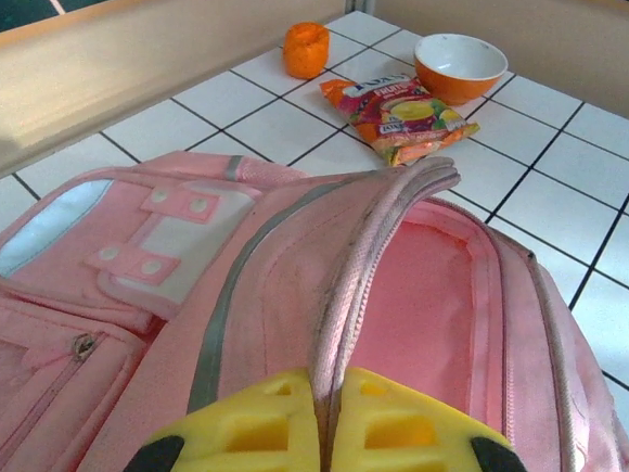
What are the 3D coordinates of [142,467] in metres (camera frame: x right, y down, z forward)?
(-0.023, 0.031, 0.057)

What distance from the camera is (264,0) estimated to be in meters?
0.63

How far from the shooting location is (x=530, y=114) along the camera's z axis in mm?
563

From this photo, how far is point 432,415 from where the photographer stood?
0.228 ft

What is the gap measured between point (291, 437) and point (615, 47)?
2.370 feet

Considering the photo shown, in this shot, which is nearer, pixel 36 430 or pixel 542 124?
pixel 36 430

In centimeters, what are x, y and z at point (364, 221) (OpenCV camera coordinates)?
(1.2, -0.3, 10.6)

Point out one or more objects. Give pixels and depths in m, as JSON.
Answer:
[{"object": "snack packet", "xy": [398, 109], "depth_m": 0.493}, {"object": "orange-and-white bowl", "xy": [460, 65], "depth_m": 0.588}]

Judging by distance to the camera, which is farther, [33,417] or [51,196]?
[51,196]

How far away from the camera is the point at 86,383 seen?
23.3 centimetres

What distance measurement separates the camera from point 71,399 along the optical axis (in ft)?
0.75

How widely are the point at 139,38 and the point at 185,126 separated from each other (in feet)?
0.40

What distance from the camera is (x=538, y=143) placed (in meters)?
0.52

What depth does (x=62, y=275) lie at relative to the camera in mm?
272

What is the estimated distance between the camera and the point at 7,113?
437mm

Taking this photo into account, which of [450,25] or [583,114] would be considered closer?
[583,114]

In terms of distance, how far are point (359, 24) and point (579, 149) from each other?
0.40 m

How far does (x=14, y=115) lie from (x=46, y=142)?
4.0 centimetres
